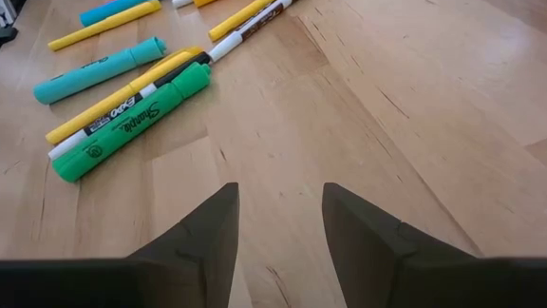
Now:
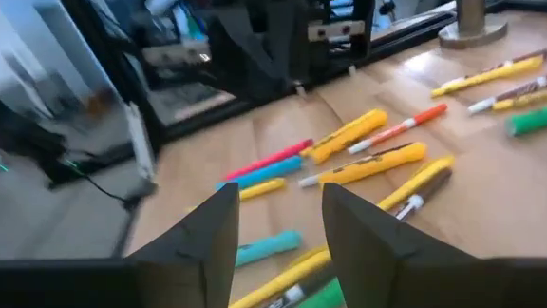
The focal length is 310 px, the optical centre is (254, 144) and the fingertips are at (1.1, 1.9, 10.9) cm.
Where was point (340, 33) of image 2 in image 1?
out of view
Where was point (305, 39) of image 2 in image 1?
out of view
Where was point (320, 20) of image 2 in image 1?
out of view
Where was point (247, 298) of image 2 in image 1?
[98, 105]
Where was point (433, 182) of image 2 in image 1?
out of view
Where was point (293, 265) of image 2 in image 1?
[153, 68]
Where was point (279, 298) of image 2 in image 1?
[132, 97]
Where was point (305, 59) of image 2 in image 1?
out of view
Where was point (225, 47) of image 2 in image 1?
out of view
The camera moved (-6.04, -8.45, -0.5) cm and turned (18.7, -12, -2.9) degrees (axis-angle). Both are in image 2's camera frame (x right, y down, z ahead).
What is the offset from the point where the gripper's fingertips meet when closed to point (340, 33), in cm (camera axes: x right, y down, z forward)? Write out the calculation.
Match in image 1: out of view, so can't triangulate
Depth ~ 24.6 cm
Right of the camera = (x - centre x) * depth / focal length = (340 - 254) * 24.6 / 310 = 6.8 cm
Down from the camera = (y - centre y) * depth / focal length = (33 - 144) * 24.6 / 310 = -8.8 cm
From the fingertips = (right, down, depth) - fingertips = (6.8, -8.8, 24.6) - (1.1, 1.9, 10.9) = (5.7, -10.7, 13.7) cm
Would the fingertips close on that exact spot? no
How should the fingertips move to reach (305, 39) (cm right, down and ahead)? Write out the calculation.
Match in image 1: out of view, so can't triangulate
Depth ~ 23.1 cm
Right of the camera = (x - centre x) * depth / focal length = (305 - 254) * 23.1 / 310 = 3.8 cm
Down from the camera = (y - centre y) * depth / focal length = (39 - 144) * 23.1 / 310 = -7.8 cm
From the fingertips = (right, down, depth) - fingertips = (3.8, -7.8, 23.1) - (1.1, 1.9, 10.9) = (2.7, -9.7, 12.2) cm
Would the fingertips close on that exact spot? no
